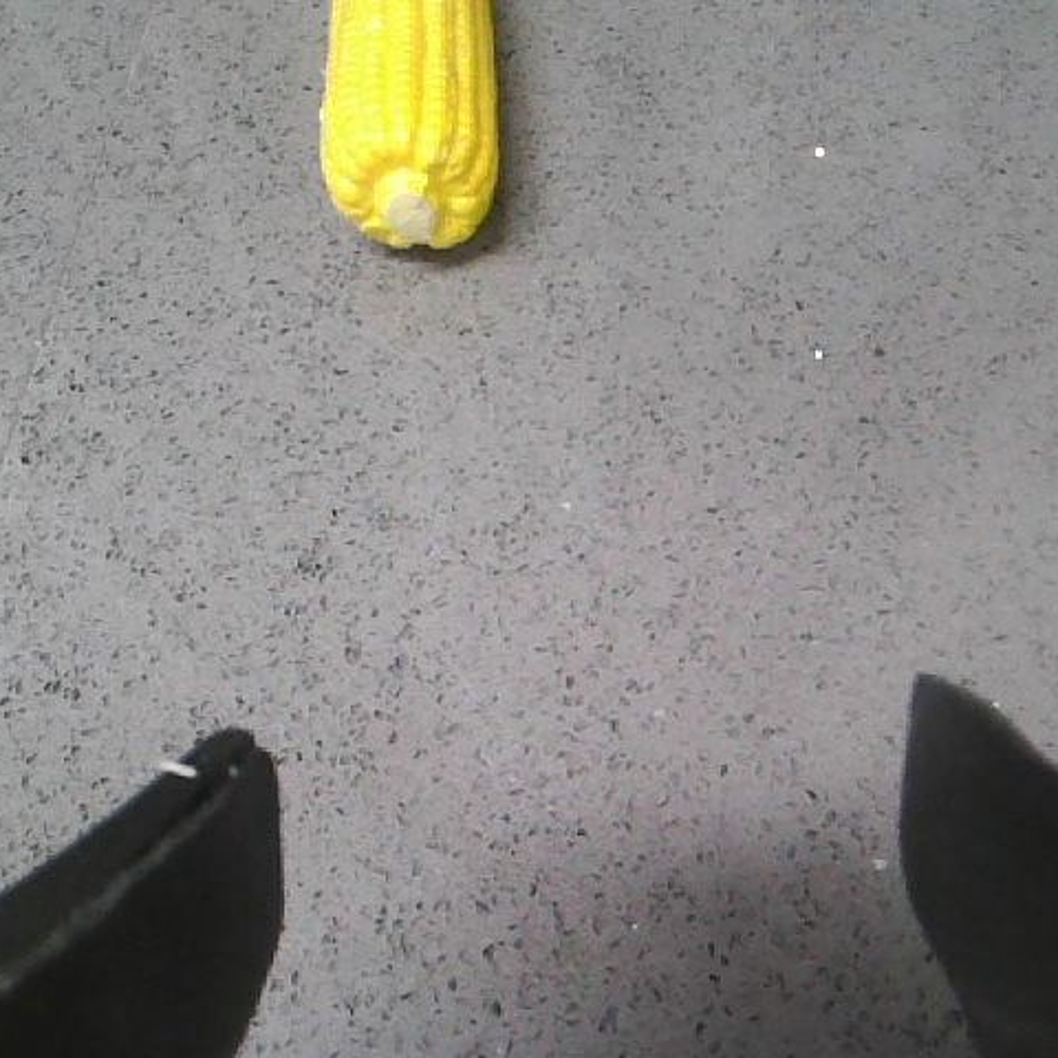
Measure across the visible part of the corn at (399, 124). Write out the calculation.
True size ≈ 4.8 cm
Edge pixels: (322, 124), (494, 124)
Apparent size = 494 - 322 = 172 px
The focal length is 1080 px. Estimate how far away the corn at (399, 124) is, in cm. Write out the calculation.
Depth = focal length × true size / apparent size = 1080 × 4.8 / 172 = 30.1 cm
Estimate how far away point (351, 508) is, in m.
0.28
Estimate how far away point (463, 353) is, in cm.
30.8
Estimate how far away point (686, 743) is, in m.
0.25
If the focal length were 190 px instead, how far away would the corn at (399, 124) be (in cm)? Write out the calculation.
Depth = focal length × true size / apparent size = 190 × 4.8 / 172 = 5.3 cm
